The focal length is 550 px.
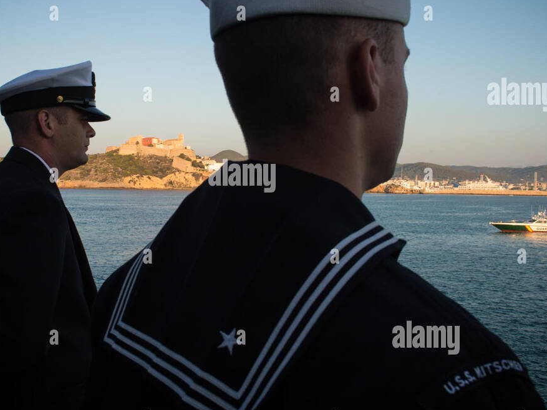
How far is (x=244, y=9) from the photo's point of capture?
105cm

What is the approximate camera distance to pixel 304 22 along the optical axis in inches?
39.6

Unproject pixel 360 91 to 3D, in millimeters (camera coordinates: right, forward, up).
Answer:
(158, 1014, 207)

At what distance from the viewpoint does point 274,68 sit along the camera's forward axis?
1.01 m

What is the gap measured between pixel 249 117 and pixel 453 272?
52.7 meters

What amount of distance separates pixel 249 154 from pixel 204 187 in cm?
12

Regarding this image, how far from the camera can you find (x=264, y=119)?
3.43ft

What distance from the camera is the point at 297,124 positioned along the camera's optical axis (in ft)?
3.33

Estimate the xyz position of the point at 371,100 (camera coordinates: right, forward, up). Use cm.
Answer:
(18, 102, 19)

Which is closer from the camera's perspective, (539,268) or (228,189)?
(228,189)

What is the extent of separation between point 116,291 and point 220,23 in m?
0.65

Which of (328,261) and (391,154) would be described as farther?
(391,154)

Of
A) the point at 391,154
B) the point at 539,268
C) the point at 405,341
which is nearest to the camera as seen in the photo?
the point at 405,341

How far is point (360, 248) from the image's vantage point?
2.82 ft

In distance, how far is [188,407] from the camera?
89cm

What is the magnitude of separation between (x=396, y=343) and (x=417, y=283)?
113mm

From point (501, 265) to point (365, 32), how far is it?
60889mm

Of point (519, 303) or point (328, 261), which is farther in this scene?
point (519, 303)

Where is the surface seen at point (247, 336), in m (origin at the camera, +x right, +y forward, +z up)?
(-0.04, 0.87, -0.21)

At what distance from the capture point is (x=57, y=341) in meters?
2.42

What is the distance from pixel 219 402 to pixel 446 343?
35 centimetres

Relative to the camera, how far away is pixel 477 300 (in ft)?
131

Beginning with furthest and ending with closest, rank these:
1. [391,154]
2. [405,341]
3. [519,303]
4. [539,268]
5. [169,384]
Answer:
[539,268]
[519,303]
[391,154]
[169,384]
[405,341]
